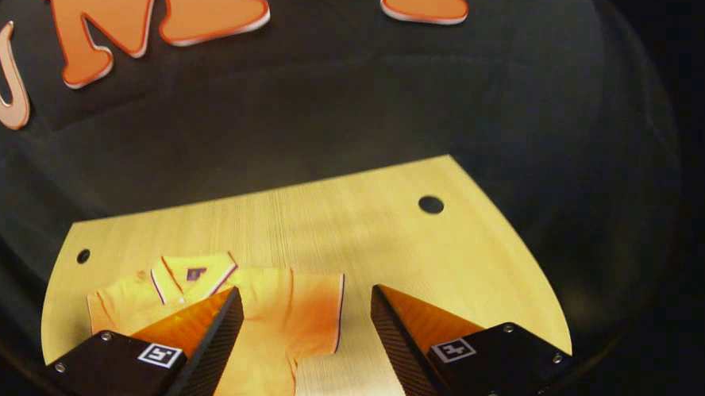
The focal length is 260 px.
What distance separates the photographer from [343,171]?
54.2 centimetres

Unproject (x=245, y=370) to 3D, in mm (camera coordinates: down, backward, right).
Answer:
(287, -260, -131)

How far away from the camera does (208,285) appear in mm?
355

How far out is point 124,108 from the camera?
254 millimetres

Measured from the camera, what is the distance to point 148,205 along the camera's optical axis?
0.46m

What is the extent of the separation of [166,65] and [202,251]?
0.38 m

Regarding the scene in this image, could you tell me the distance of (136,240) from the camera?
1.378ft

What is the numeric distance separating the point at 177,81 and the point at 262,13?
166 mm

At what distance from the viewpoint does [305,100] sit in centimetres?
36.2

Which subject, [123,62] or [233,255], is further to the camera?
[233,255]

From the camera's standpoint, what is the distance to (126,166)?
350 millimetres

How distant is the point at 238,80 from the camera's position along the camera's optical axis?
29.7cm

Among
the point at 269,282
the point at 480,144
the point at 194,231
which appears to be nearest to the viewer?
the point at 269,282

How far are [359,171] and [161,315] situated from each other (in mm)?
516

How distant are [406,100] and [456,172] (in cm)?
26.2

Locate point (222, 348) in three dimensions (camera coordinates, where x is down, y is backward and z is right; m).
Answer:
(0.081, -0.086, -0.053)

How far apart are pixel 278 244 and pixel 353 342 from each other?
241mm

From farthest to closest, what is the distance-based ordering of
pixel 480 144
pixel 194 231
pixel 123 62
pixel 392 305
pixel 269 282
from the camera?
pixel 480 144, pixel 194 231, pixel 269 282, pixel 123 62, pixel 392 305

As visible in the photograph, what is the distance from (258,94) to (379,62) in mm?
193

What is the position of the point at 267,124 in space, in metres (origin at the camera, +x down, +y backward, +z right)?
(-0.137, -0.384, -0.137)

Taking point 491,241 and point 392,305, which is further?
point 491,241

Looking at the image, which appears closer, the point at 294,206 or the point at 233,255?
the point at 233,255

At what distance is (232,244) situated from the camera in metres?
0.44
